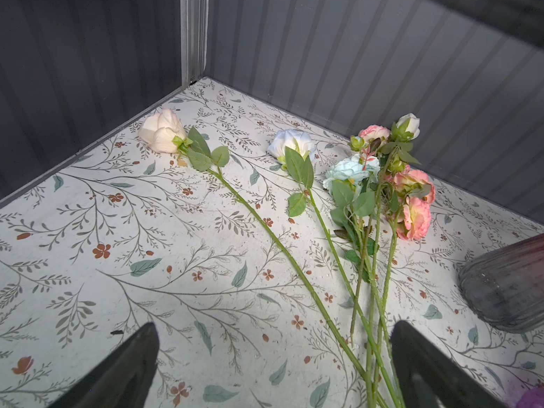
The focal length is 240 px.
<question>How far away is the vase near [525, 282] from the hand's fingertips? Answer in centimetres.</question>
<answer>roughly 38.5 centimetres</answer>
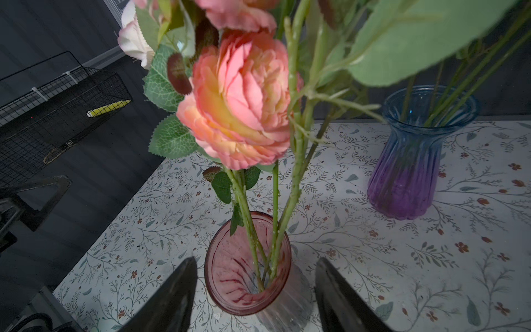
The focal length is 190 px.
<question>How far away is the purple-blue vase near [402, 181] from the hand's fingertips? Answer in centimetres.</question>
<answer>roughly 33.5 centimetres</answer>
